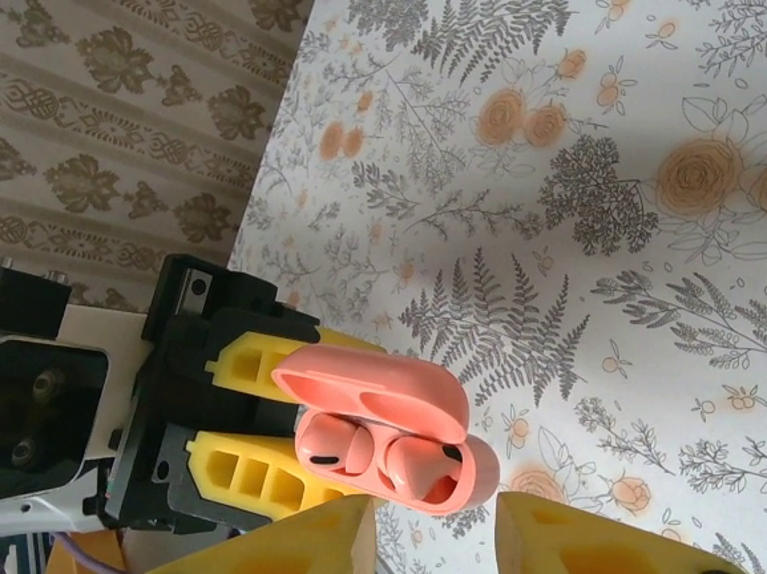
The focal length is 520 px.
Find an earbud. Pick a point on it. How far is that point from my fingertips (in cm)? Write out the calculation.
Where the fingertips would meet: at (435, 516), depth ≈ 9.3 cm
Earbud: at (335, 444), depth ≈ 14.2 cm
Forward = object depth - fingertip depth = 14.2 - 9.3 = 4.9 cm
Right of the fingertips ≈ -2.7 cm
Down from the fingertips ≈ -0.1 cm
Distance = sqrt(forward^2 + right^2 + down^2) = sqrt(4.9^2 + (-2.7)^2 + (-0.1)^2) = 5.6 cm
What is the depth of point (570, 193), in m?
0.309
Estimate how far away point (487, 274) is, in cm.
34.6
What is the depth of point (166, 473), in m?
0.172
